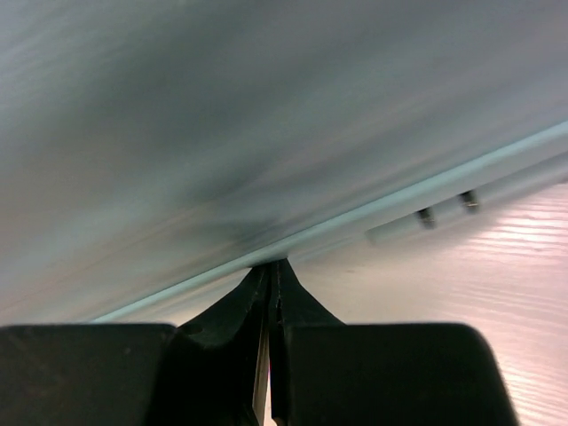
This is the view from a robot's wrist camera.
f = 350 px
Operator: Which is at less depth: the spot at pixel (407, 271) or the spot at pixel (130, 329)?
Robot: the spot at pixel (130, 329)
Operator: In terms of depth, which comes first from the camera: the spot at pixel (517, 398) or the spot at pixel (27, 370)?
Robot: the spot at pixel (27, 370)
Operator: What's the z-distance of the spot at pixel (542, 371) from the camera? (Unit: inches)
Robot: ~7.4 inches
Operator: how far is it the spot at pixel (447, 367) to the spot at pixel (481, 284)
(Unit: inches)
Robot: ~8.2 inches
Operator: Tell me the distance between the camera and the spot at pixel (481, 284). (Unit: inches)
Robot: ~8.1 inches
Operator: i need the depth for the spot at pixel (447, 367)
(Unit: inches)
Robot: ~1.2 inches
